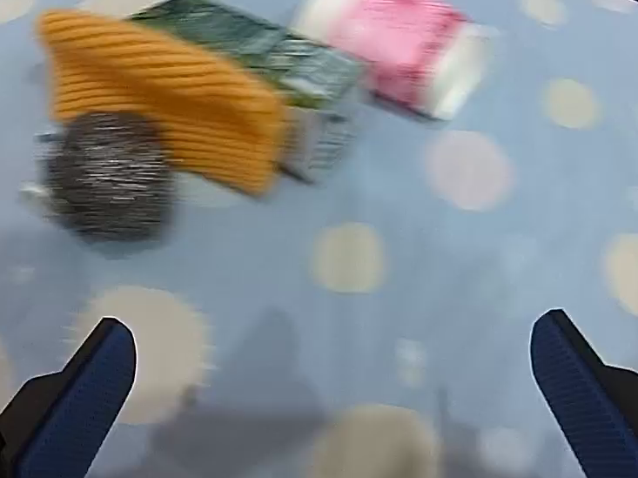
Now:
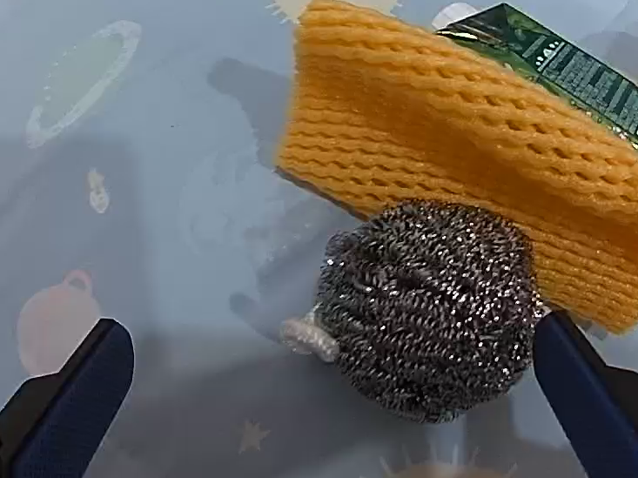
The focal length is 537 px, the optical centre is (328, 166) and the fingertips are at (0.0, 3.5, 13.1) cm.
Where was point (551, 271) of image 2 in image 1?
[187, 145]
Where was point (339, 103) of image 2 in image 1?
[75, 69]
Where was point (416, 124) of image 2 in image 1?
[103, 69]
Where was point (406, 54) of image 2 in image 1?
[88, 29]
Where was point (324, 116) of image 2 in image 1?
[71, 79]
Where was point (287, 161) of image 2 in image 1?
[59, 113]
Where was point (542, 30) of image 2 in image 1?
[207, 3]
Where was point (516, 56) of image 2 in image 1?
[173, 20]
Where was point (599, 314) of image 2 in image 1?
[231, 177]
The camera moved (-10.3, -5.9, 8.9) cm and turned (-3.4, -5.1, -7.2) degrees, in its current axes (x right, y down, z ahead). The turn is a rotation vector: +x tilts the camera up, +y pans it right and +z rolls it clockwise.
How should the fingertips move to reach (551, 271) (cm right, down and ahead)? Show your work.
In image 1: (187, 145)
Lens distortion: large, but it mostly cancels out here
Corrected for the turn = (187, 145) rotated by (3.4, 5.1, 7.2) degrees = (242, 99)
Shift in x = 242 - 551 = -309 px
Pixels from centre = 242 - 328 = -86 px
Depth = (focal length * move right - pixels from centre * move ahead) / shift = (537 * (-10.3) - (-86) * 8.9) / (-309) = (-5531.1 - (-765.4)) / (-309) = -4765.7 / (-309) = 15.4 cm
Right of the camera: about 6.9 cm
Down from the camera: about 3.3 cm
Offset = (right, down, depth) - fingertips = (6.9, 3.3, 15.4) - (0.0, 3.5, 13.1) = (6.9, -0.2, 2.3) cm
Would closing now pinch that exact spot? no
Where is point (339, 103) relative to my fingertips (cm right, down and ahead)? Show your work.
In image 1: (75, 69)
Lens distortion: too large to triangulate
Depth by eye: about 16.1 cm
Right of the camera = (x - centre x) * depth / focal length = (339 - 328) * 16.1 / 537 = 0.3 cm
Down from the camera = (y - centre y) * depth / focal length = (103 - 166) * 16.1 / 537 = -1.9 cm
Offset = (right, down, depth) - fingertips = (0.3, -1.9, 16.1) - (0.0, 3.5, 13.1) = (0.3, -5.4, 3.0) cm
Would closing now pinch that exact spot? no
